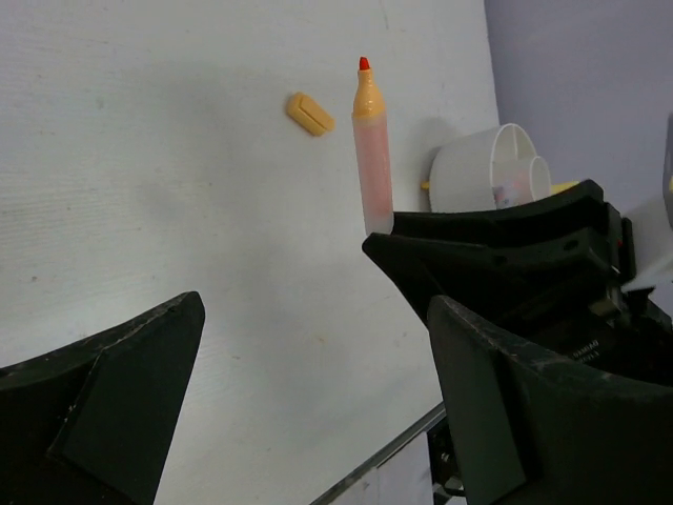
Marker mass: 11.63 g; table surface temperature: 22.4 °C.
Determine if the end effector, advanced 0.5 m along its pointing direction, would still be short of the spot at (477, 167). Answer yes or no.
Answer:
no
In image terms, is the spot at (477, 167) left of the end effector? Answer yes or no.
Answer:
no
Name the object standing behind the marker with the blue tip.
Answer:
The marker's tip is red, not blue.
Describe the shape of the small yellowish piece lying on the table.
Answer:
A small rectangular block
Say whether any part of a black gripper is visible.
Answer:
Yes, it is.
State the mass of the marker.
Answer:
11.63 g
